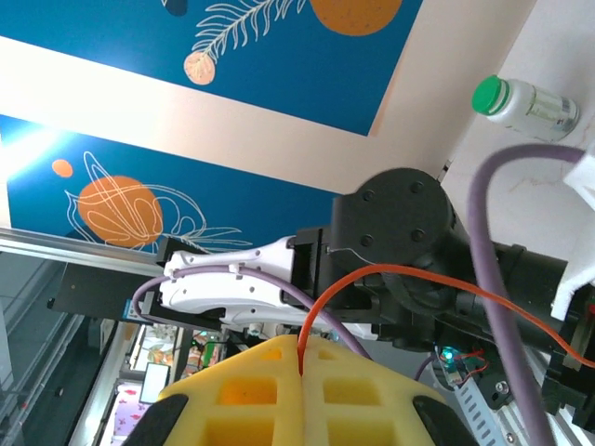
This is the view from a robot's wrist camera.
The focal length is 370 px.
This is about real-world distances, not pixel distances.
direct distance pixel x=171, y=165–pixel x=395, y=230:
56 centimeters
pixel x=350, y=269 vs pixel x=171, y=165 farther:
pixel x=171, y=165
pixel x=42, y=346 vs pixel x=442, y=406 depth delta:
363 centimeters
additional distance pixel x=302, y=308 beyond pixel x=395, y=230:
11 centimeters
